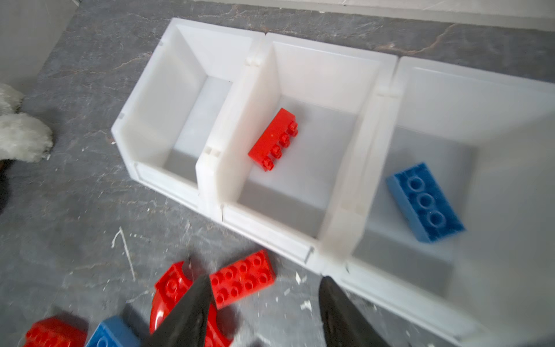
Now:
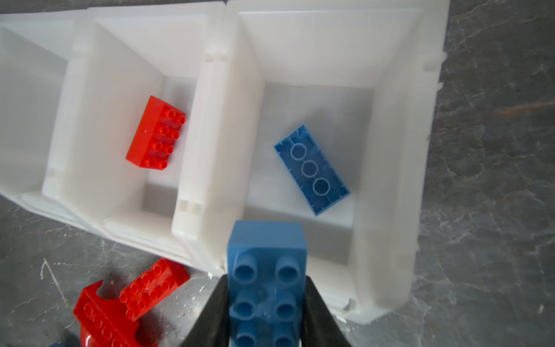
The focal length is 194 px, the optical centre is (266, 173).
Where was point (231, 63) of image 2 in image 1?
[400, 102]
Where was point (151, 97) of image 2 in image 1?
[282, 109]
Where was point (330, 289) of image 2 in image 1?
[454, 312]
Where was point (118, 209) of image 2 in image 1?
[230, 197]
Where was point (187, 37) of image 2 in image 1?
[344, 72]
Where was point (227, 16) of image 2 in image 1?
[402, 67]
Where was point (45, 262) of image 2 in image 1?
[120, 231]
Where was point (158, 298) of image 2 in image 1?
[251, 290]
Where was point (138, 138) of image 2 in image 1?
[264, 139]
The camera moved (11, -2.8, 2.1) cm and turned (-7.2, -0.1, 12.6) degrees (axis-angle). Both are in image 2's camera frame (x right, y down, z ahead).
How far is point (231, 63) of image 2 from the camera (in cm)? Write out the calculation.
Same point in image 1: (400, 102)
Lens distortion: small, but non-square pixels can throw off triangulation
Depth by eye: about 12.0 cm
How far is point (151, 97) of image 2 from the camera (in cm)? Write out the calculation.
Same point in image 1: (282, 109)
Lens distortion: small
Corrected for the turn = (282, 109) rotated by (7.2, 0.1, -12.6) degrees = (265, 79)
Shift in x = 265 - 151 = 114 px
Pixels from centre = 265 - 266 = -1 px
Depth = (focal length * move right - pixels from centre * move ahead) / shift = (194 * 11 - (-1) * 2.1) / 114 = (2134 - (-2.1)) / 114 = 2136.1 / 114 = 18.7 cm
